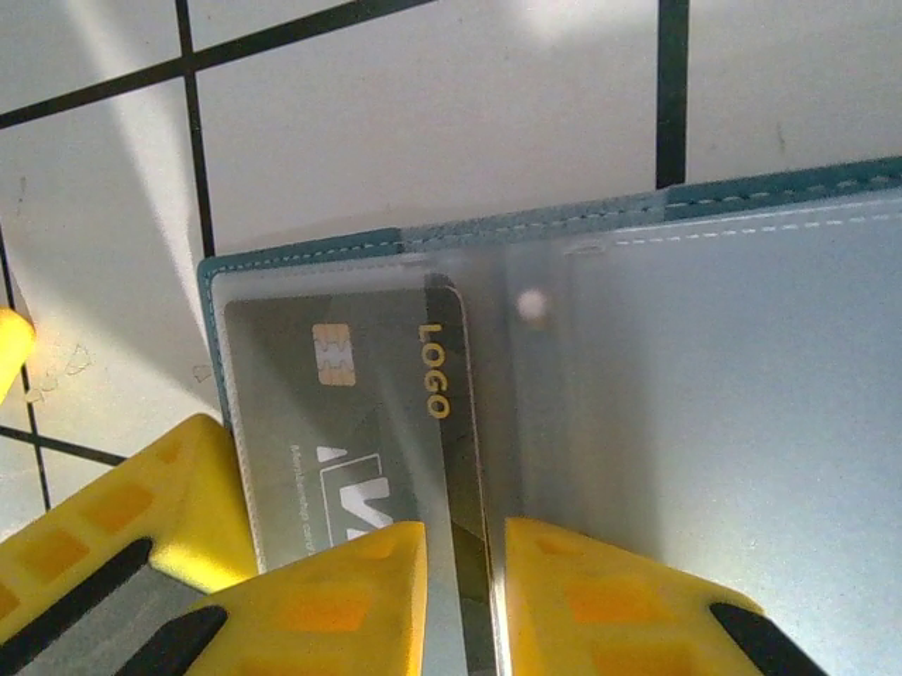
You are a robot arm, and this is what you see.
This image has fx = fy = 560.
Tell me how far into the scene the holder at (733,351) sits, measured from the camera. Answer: 3.0 inches
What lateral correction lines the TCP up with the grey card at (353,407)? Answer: 0.8 inches left
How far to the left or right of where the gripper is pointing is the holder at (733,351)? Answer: 1.5 inches right
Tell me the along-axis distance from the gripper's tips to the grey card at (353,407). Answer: 0.7 inches
